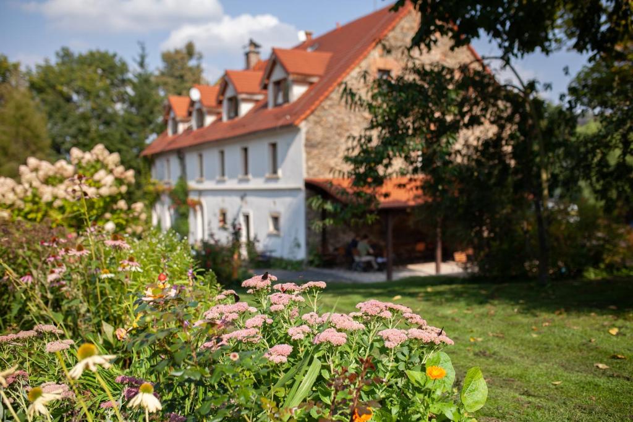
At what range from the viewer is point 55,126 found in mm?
39781

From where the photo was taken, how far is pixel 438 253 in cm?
1772

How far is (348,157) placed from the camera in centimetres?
959

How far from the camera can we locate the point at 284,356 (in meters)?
2.52

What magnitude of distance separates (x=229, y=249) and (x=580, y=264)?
8.98 m

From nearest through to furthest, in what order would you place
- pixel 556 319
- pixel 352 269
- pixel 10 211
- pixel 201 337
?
pixel 201 337 → pixel 556 319 → pixel 10 211 → pixel 352 269

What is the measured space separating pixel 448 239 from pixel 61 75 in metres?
41.2

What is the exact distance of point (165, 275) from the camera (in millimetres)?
4402

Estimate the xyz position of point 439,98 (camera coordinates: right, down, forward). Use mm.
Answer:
(2402, -2202, 9508)

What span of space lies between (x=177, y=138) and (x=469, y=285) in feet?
79.4

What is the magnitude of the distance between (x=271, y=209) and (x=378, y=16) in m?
10.2

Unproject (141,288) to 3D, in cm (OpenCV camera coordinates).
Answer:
(-169, 75, 469)

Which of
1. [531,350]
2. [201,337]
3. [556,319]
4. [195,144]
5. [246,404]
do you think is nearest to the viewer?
[246,404]

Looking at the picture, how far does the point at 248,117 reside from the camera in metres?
22.8

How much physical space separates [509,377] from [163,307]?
12.1 feet

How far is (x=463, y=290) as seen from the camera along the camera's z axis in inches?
414

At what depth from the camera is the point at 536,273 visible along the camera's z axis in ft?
39.5

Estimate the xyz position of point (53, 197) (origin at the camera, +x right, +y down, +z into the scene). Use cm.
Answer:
(-555, -29, 1024)

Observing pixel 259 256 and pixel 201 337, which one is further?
pixel 259 256

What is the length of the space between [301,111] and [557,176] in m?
9.98

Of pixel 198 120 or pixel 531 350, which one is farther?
pixel 198 120

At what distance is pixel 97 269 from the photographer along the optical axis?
190 inches

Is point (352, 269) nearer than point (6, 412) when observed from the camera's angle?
No
